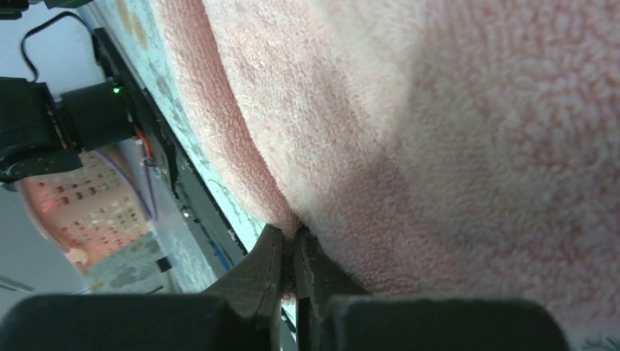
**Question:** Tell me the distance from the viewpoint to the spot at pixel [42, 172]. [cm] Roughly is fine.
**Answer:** I'd estimate 35 cm.

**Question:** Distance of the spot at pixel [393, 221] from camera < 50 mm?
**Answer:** no

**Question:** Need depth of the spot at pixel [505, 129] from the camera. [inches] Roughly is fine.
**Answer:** It's 3 in away.

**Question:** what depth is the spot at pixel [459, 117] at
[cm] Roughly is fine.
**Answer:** Somewhere near 7 cm.

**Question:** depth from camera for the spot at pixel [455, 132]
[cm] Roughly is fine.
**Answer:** 7 cm from the camera.

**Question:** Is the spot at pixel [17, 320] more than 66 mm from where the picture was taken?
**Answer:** no

